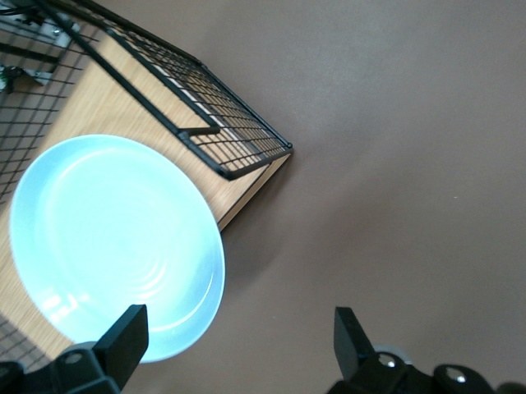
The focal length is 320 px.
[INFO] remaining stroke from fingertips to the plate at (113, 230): 102 mm
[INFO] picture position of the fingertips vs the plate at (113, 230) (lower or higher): lower
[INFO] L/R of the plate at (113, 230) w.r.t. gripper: left
